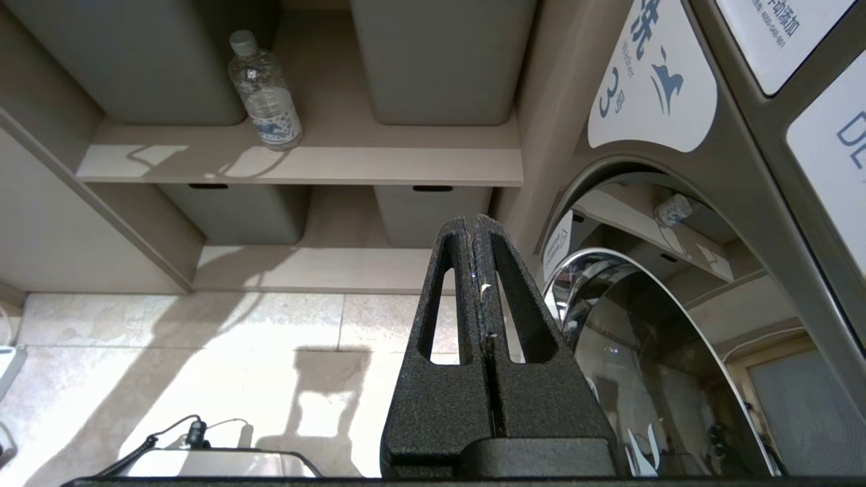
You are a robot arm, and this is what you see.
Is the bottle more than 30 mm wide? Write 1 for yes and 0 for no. 1
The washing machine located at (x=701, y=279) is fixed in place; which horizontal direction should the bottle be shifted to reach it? right
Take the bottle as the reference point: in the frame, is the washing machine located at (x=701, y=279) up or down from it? down
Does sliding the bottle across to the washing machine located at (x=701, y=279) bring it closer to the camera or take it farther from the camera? closer
